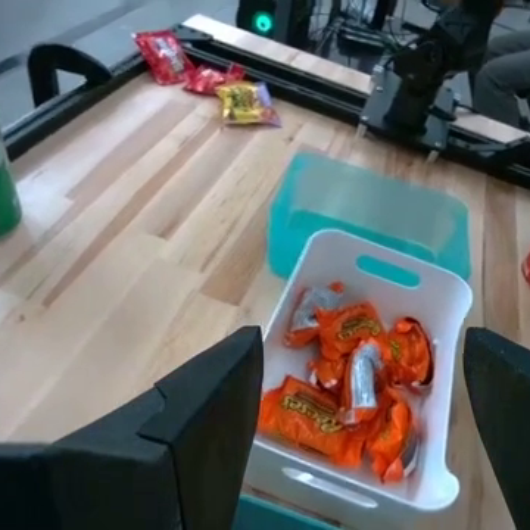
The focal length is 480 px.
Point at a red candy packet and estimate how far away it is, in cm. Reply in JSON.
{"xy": [161, 46], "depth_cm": 65.6}
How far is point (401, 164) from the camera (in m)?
0.649
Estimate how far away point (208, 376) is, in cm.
7.8
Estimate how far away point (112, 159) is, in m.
0.516
